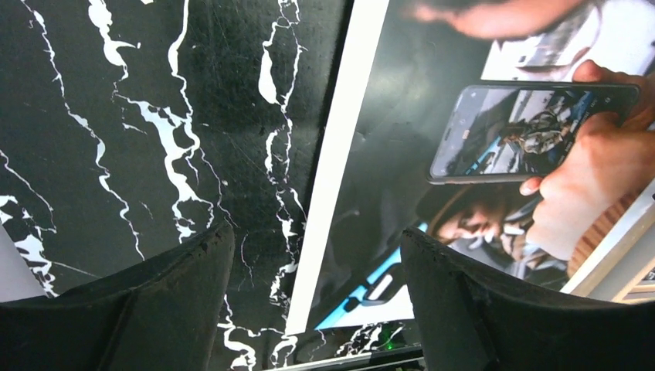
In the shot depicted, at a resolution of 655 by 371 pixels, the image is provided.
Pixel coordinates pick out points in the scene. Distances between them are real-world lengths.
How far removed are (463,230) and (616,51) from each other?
14.6 centimetres

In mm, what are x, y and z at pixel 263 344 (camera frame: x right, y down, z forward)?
(-52, 140, 299)

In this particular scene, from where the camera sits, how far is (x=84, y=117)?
16.1 centimetres

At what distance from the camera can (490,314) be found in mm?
71

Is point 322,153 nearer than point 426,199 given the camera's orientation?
Yes

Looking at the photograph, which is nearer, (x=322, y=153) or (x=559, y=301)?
(x=559, y=301)

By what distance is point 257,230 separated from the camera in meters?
0.223

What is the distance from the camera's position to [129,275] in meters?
0.086

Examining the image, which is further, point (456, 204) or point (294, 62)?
point (456, 204)

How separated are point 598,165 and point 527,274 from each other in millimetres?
119

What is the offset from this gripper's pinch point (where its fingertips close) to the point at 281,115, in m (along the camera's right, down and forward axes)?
(-0.019, -0.058, 0.032)

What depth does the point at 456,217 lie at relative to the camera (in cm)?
25.0

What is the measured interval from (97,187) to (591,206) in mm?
362

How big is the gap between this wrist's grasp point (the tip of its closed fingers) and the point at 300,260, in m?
0.097

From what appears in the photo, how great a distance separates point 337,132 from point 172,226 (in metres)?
0.118

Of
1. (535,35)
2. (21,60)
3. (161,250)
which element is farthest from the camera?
(161,250)

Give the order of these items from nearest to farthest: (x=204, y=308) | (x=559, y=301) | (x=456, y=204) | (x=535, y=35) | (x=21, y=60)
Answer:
(x=559, y=301), (x=204, y=308), (x=21, y=60), (x=535, y=35), (x=456, y=204)

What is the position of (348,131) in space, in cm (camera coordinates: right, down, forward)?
(1.6, -3.3, 19.2)

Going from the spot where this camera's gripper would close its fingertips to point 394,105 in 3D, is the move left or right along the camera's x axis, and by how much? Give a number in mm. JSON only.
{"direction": "right", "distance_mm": 43}

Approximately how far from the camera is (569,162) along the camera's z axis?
0.795 feet

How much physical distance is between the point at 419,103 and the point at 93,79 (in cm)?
16.6

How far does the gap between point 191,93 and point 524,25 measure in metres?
0.179

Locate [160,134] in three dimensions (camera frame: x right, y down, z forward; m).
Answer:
(-0.084, -0.029, 0.174)

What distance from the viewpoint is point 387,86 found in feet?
0.594

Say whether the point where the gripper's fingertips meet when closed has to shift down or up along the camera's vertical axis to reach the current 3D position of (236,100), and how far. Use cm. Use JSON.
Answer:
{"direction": "up", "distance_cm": 6.3}

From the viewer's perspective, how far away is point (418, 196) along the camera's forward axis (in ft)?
0.755

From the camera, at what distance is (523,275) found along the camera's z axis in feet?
1.030
